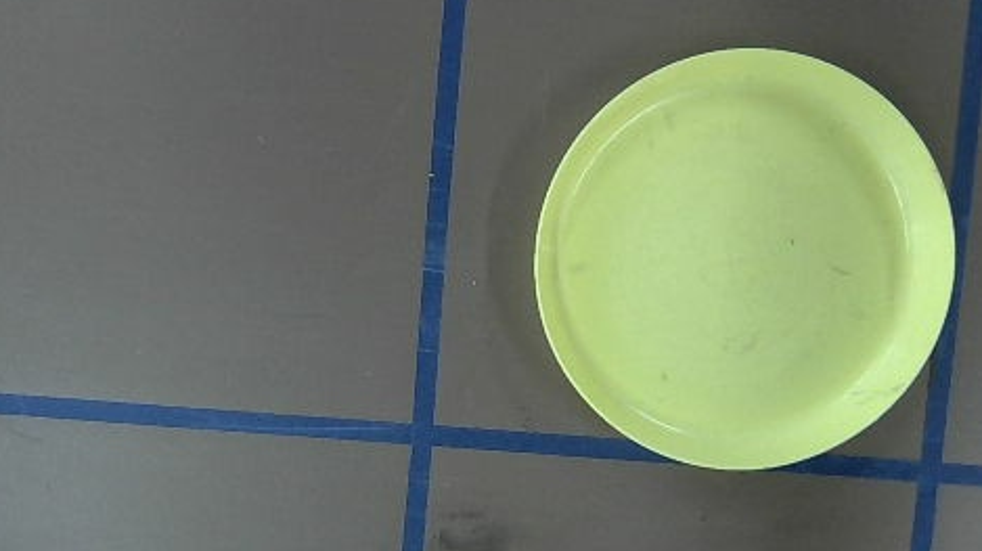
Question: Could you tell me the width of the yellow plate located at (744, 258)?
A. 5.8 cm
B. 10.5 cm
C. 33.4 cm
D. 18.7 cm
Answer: D

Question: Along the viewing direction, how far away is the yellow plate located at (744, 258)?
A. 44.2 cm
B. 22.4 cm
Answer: A

